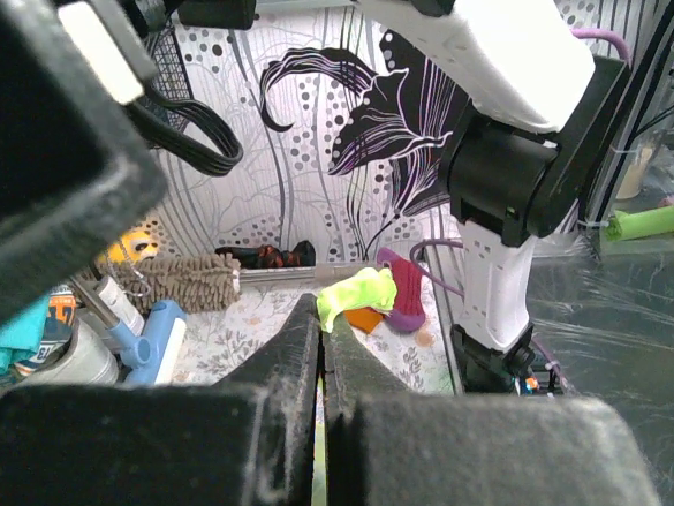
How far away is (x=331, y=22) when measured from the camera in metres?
0.624

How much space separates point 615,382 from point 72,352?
732mm

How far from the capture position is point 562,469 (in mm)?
32

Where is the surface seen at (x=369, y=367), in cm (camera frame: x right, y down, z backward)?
(0.7, 2.3, -9.1)

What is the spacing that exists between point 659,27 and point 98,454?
2.654 ft

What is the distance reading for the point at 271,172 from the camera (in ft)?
2.598

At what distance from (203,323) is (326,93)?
0.425m

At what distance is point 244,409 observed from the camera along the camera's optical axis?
0.120 ft

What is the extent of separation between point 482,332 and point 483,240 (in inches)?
6.06

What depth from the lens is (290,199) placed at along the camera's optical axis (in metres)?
0.828

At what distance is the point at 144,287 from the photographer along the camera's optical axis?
0.736 m

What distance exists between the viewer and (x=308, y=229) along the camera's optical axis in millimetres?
874

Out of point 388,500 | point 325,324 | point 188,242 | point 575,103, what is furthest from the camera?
point 188,242

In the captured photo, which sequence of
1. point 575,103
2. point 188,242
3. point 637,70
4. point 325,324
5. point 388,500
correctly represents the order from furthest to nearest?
1. point 188,242
2. point 637,70
3. point 575,103
4. point 325,324
5. point 388,500

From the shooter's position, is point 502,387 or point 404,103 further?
point 404,103

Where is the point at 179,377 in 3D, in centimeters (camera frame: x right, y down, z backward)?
(-24.3, 19.1, -67.7)

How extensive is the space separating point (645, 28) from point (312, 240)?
1.998 feet

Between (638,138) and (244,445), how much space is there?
0.856 m

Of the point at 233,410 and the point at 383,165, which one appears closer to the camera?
the point at 233,410

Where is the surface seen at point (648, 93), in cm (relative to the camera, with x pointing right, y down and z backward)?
(46.2, -23.6, -67.5)

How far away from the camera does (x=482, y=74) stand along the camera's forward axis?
26.8 centimetres

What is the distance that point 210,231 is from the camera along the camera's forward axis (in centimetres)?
88.4

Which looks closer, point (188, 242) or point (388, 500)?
point (388, 500)
